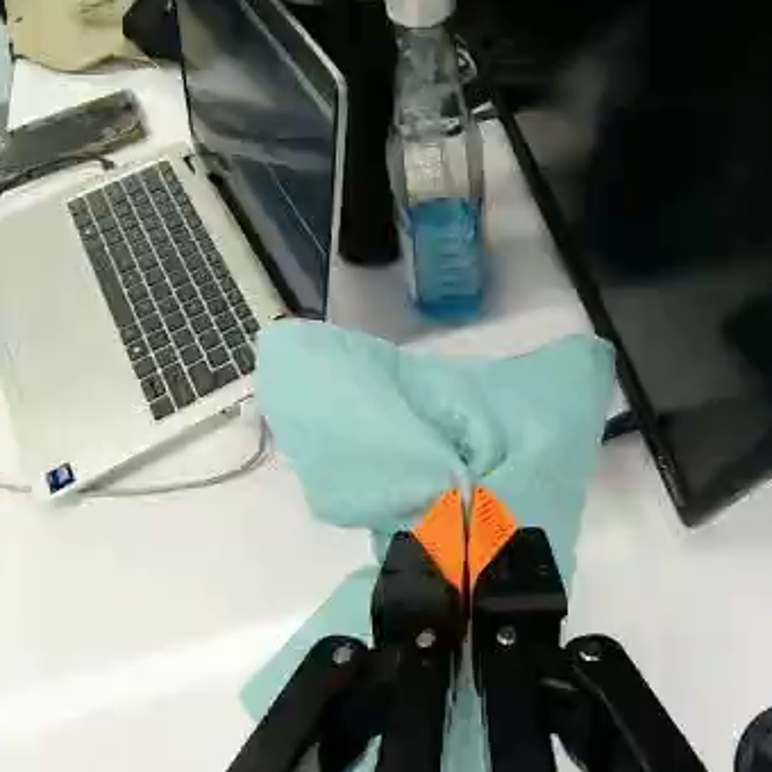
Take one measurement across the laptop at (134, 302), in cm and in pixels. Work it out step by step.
Actual span ≈ 36.7 cm
Endpoints: (36, 490), (288, 9)
Apparent span = √((288 − 36)² + (490 − 9)²) = 543 px
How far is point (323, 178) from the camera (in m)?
0.323
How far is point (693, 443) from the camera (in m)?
0.300
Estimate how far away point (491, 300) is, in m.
0.466
